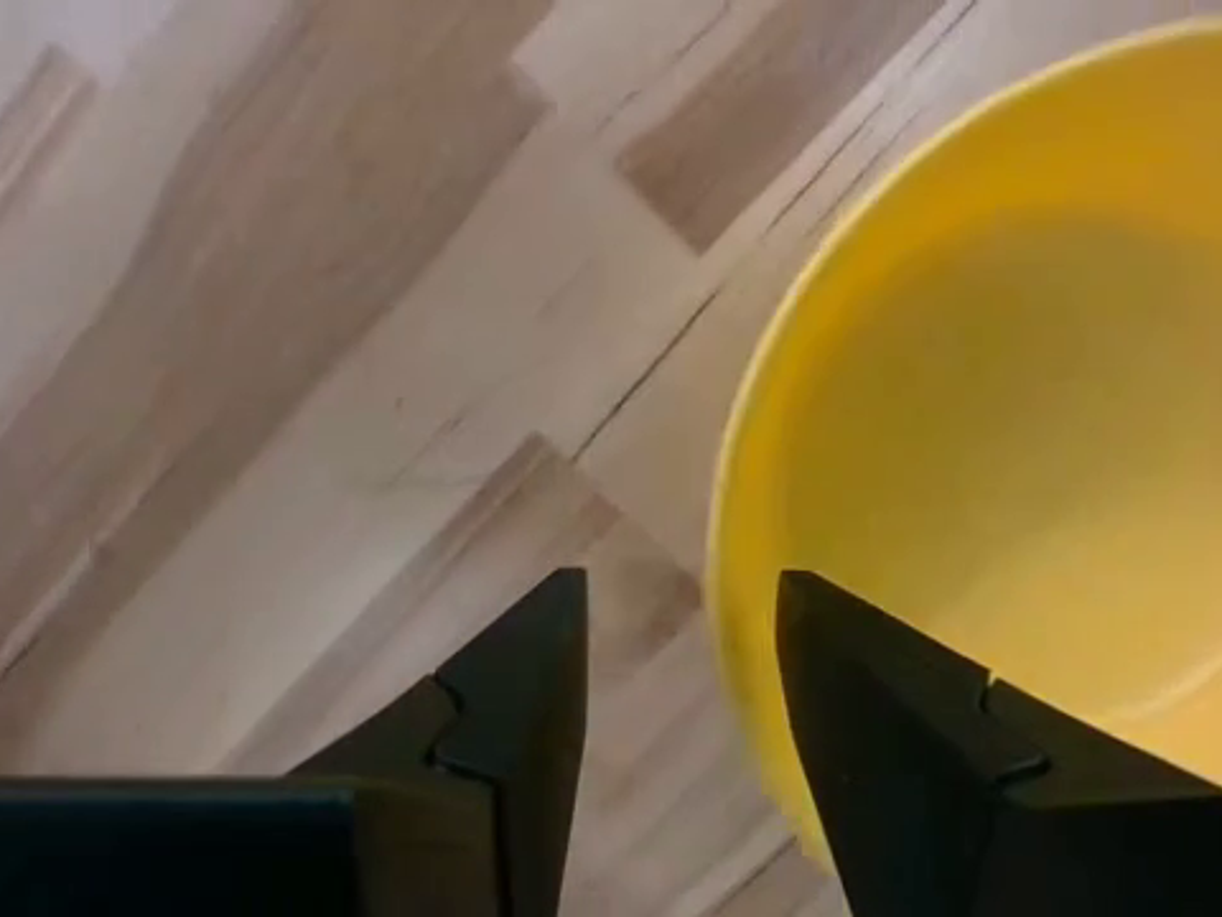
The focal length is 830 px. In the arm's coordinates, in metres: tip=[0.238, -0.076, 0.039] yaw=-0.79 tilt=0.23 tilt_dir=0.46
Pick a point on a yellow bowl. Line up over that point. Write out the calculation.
Yellow bowl: pixel (1070, 441)
Spot straight below the gripper: (641, 541)
Error right in the image ≈ 0.073 m
Error up in the image ≈ 0.019 m
Image right, in the arm's axes = (cos(yaw), sin(yaw)) = (cos(-0.79), sin(-0.79)) = (0.704, -0.710)
Image up, in the arm's axes = (-sin(yaw), cos(yaw)) = (0.710, 0.704)
Move = error right × image right + error up × image up = 0.073 × (0.704, -0.710) + 0.019 × (0.710, 0.704) = (0.065, -0.038) m
Goal = tip + move = (0.238, -0.076) + (0.065, -0.038) = (0.303, -0.114) m
Distance to move = √(0.065² + (-0.038)²) = 0.075 m
Already lined up (within 0.02 m)? 0.075 ≥ 0.02, so no
